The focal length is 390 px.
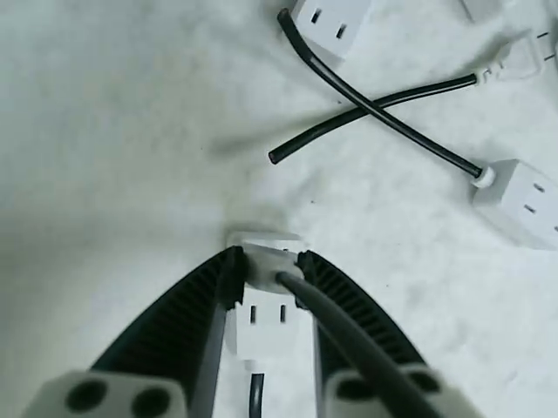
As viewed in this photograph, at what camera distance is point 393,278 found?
19.4cm

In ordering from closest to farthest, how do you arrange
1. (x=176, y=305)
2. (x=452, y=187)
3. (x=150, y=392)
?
(x=150, y=392) → (x=176, y=305) → (x=452, y=187)

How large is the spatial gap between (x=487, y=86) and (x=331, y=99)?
0.090 m

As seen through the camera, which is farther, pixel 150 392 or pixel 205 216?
pixel 205 216

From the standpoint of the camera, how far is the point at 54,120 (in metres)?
0.152

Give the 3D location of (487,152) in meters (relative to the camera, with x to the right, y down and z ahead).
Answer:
(0.112, -0.027, 0.209)

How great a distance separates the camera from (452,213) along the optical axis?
203 mm

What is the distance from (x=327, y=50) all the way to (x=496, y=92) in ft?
0.349

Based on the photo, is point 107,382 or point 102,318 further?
point 102,318

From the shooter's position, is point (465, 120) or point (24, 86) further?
point (465, 120)

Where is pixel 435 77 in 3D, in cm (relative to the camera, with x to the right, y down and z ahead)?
(8.1, -6.4, 20.0)

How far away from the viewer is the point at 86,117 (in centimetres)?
15.6

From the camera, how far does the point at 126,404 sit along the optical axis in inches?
2.76

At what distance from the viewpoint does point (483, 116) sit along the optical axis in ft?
0.684

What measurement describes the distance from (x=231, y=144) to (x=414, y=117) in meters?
0.093

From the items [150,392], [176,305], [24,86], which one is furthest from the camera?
[24,86]

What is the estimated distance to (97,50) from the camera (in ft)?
0.519

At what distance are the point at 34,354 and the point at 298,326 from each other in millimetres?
102

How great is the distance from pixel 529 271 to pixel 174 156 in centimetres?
19.6

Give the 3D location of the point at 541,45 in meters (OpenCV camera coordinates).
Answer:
(0.145, -0.086, 0.214)

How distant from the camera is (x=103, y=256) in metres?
0.156

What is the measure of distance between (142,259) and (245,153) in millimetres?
62

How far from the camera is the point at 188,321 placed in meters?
0.096
